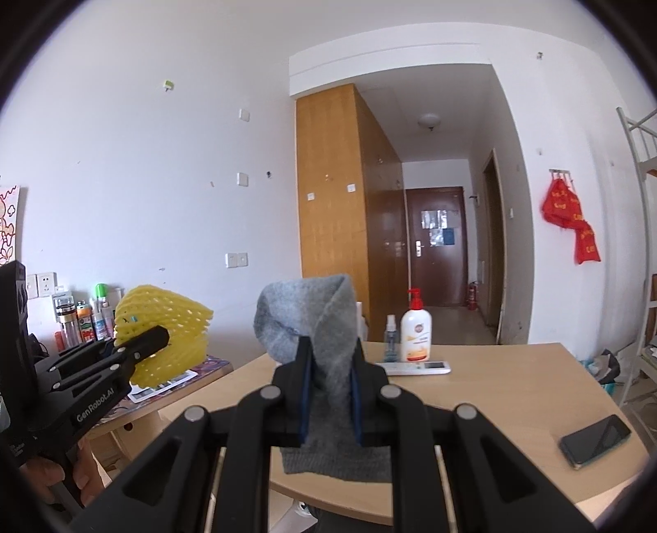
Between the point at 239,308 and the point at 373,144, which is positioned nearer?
the point at 239,308

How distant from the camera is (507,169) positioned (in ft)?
5.345

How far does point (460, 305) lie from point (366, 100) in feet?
11.363

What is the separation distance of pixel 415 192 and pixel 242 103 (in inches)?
132.19

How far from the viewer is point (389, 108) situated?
2185mm

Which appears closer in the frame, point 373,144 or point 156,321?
point 156,321

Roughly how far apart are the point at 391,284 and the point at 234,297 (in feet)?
5.869

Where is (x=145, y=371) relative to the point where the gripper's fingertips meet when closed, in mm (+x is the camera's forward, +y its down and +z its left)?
(13, 33, 140)

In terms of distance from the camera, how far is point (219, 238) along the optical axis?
1.340 meters

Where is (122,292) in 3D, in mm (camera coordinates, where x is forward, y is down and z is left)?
(801, 59, 882)

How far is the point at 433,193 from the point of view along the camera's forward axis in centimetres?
386.1

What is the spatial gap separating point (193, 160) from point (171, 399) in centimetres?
119.7

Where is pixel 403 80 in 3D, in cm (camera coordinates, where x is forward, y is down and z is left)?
(164.0, -176.4, -65.4)

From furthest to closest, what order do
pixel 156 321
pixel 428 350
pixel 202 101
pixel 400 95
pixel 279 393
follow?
1. pixel 400 95
2. pixel 202 101
3. pixel 428 350
4. pixel 156 321
5. pixel 279 393

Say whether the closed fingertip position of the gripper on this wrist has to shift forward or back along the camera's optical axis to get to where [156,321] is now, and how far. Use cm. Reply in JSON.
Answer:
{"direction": "forward", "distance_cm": 3.1}

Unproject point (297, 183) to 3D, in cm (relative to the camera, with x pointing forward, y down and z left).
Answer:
(207.3, -83.9, 27.4)

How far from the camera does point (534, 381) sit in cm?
38.9

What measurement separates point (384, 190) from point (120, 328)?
270.1cm

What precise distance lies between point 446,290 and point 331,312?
4.357 metres

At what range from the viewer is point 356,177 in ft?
6.106

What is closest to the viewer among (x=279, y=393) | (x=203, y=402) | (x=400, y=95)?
(x=279, y=393)

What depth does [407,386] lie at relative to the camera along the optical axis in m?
0.498

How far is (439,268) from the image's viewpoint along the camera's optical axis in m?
3.980

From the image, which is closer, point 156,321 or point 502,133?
point 156,321

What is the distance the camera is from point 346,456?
8.4cm

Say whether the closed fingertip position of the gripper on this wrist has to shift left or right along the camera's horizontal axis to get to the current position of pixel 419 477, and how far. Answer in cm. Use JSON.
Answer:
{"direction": "right", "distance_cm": 2.0}

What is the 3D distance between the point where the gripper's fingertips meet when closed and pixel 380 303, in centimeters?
222.0
